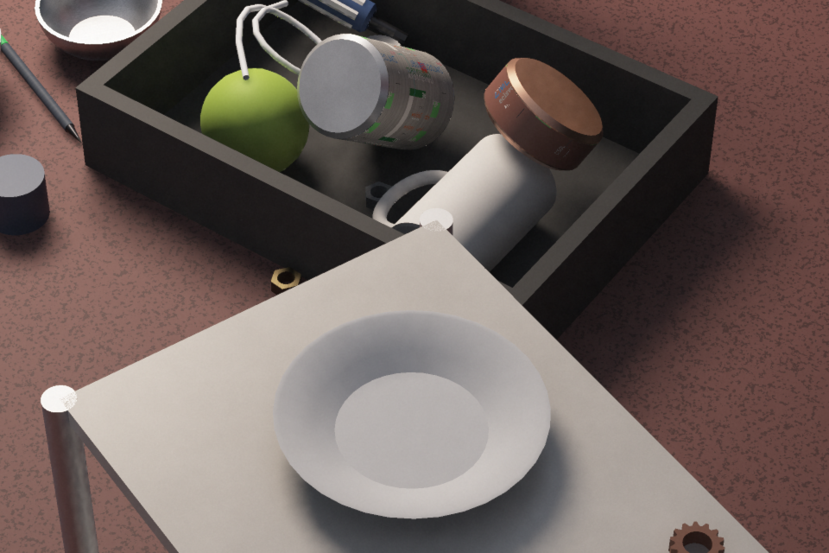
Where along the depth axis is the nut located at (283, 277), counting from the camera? 5.5 ft
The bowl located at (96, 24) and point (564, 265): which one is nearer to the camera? Point (564, 265)
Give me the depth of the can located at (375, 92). 5.4 ft
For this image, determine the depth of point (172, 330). 5.4 ft
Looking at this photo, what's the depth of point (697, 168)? 5.7 ft
